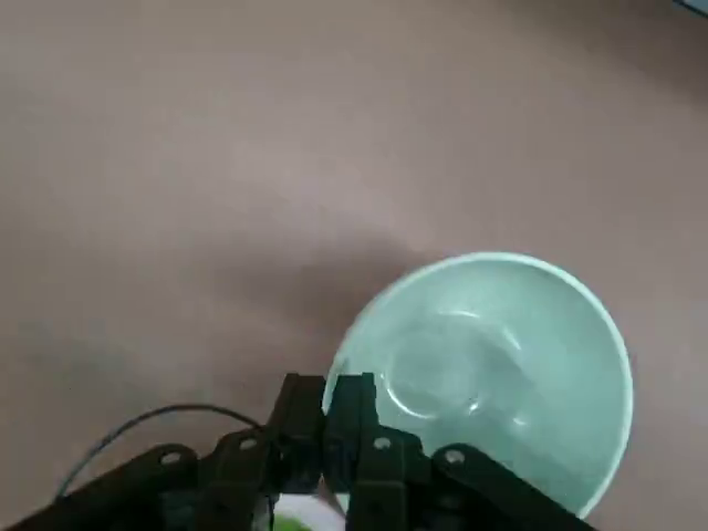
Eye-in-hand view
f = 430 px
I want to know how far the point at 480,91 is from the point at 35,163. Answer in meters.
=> 0.254 meters.
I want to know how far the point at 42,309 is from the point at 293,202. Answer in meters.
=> 0.157 meters.
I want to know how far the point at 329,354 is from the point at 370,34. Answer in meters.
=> 0.181 meters.
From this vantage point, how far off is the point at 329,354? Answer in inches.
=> 9.6 inches.
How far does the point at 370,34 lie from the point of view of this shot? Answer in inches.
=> 9.3 inches.
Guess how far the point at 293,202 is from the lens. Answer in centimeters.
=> 24.1 centimeters.
